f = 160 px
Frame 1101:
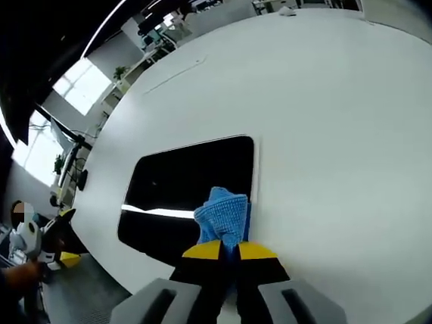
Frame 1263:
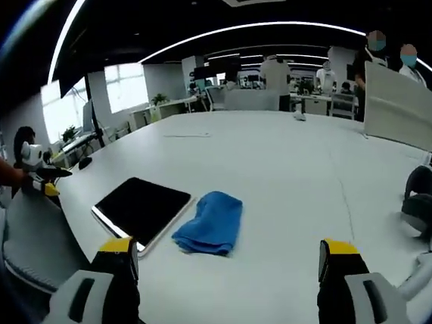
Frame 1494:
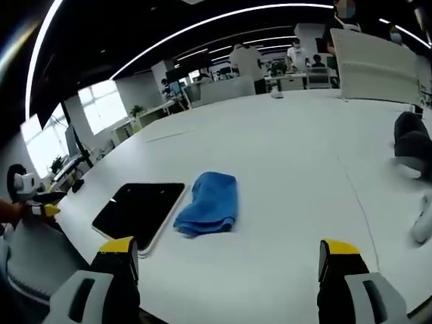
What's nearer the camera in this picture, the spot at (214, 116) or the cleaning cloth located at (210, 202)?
cleaning cloth located at (210, 202)
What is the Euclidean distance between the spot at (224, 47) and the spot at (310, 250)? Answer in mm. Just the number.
6067
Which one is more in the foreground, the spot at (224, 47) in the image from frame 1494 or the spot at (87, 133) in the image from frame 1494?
spot at (87, 133) in the image from frame 1494
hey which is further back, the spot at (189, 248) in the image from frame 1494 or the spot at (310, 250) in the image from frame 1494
spot at (189, 248) in the image from frame 1494
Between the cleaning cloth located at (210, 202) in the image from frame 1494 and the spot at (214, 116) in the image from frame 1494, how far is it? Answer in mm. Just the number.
579
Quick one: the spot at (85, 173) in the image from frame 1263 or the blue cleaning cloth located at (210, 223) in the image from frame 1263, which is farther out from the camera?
spot at (85, 173) in the image from frame 1263
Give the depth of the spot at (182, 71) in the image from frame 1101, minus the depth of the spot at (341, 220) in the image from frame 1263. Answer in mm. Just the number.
266
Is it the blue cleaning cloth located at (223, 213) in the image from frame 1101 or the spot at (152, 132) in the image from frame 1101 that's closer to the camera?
blue cleaning cloth located at (223, 213) in the image from frame 1101
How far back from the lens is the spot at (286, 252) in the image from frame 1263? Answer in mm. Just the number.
171
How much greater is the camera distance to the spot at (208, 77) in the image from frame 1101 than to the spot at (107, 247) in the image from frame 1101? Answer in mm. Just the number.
96
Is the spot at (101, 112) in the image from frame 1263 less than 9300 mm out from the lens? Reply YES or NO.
YES
